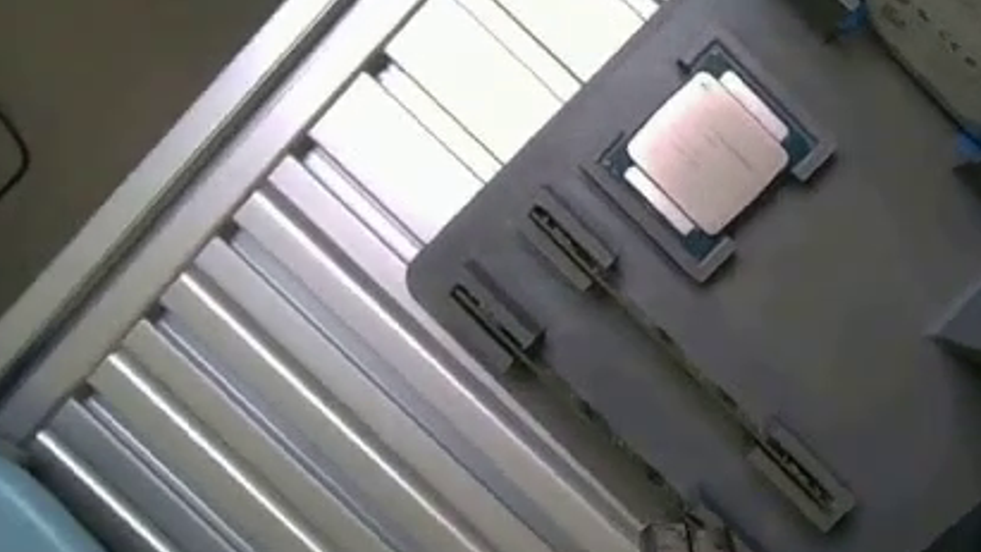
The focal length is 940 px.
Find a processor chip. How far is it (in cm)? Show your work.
Pixel: (712, 156)
Edge pixels: (665, 102), (758, 195)
Size in pixels = sqrt((758 - 665)**2 + (195 - 102)**2) = 132 px
Actual size ~ 4.2 cm
Depth = focal length * actual size / size in pixels = 940 * 4.2 / 132 = 29.9 cm
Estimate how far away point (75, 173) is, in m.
1.180
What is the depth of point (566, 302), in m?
0.322
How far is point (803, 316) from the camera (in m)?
0.319
